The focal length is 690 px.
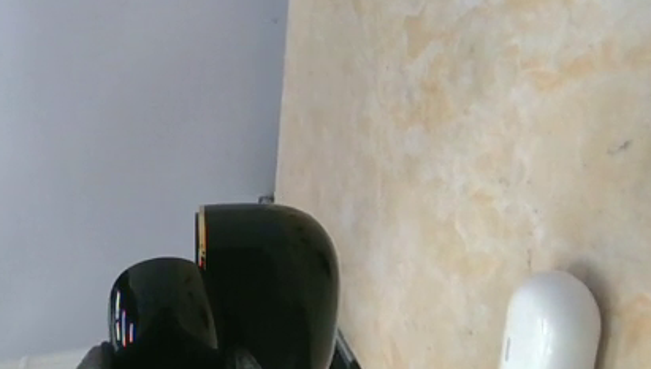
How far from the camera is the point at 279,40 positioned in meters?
0.799

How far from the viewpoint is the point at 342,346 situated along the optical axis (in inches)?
21.96

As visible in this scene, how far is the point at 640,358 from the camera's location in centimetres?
25.5

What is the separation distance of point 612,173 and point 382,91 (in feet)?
0.764

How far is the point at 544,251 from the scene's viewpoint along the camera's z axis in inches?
12.18

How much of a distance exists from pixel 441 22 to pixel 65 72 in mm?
485

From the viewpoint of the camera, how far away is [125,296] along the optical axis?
12.4 cm

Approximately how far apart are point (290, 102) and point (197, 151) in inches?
5.92

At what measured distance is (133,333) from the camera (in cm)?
11.8

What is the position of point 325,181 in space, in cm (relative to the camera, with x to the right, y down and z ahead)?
(-0.3, -0.2, 60.9)

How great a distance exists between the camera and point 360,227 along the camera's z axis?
527 mm

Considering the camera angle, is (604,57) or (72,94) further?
(72,94)

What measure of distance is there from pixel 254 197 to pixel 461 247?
0.507m

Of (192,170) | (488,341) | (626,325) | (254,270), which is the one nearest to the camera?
(254,270)

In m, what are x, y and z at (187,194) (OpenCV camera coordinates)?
(-0.170, 0.011, 0.832)

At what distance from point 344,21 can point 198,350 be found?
0.471 meters

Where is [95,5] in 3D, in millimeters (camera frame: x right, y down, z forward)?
(-247, -193, 728)

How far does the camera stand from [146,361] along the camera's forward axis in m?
0.116

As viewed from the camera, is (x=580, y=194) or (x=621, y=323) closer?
(x=621, y=323)

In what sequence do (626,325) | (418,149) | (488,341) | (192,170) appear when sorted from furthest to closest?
1. (192,170)
2. (418,149)
3. (488,341)
4. (626,325)

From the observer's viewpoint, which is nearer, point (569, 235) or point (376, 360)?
point (569, 235)

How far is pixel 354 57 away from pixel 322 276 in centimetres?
41.6

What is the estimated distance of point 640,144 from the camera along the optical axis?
260 millimetres
